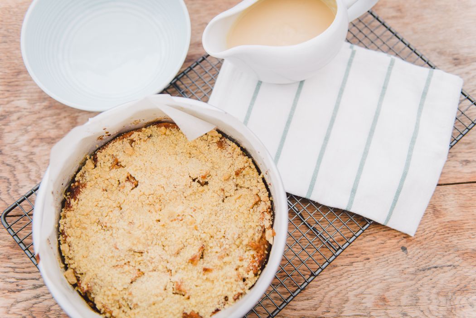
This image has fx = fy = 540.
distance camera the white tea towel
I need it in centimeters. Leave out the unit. 51.4
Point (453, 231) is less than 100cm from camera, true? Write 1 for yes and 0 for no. 1
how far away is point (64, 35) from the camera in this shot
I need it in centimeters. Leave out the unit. 53.8
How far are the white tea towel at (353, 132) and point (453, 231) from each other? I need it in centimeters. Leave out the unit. 14.0
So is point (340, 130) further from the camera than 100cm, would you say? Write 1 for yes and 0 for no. 0
